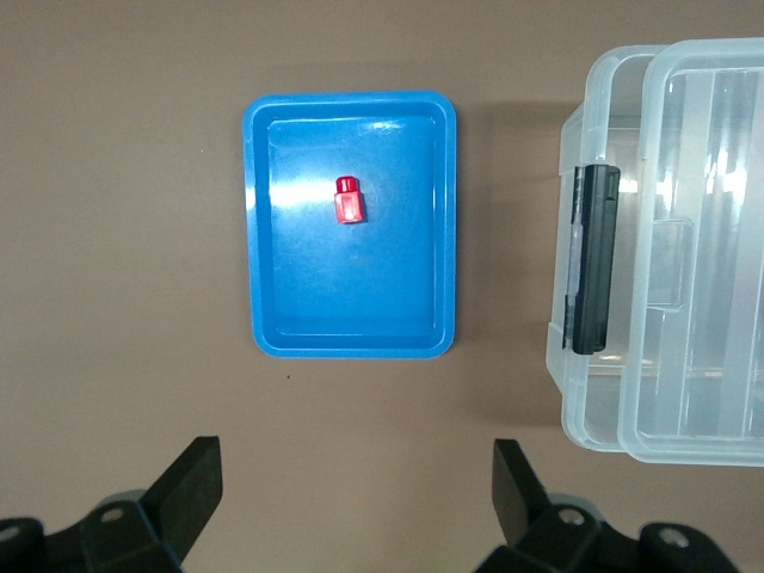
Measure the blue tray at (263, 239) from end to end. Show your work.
True size ~ 33.0 cm
Edge pixels: (350, 93), (350, 357)
Size in pixels = 357 - 93 = 264 px
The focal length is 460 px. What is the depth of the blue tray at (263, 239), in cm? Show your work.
Depth = focal length * true size / size in pixels = 460 * 33.0 / 264 = 57.5 cm
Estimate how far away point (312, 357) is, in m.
0.61
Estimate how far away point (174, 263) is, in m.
0.63
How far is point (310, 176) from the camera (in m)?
0.60
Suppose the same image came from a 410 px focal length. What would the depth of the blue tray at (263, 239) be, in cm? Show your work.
Depth = focal length * true size / size in pixels = 410 * 33.0 / 264 = 51.2 cm
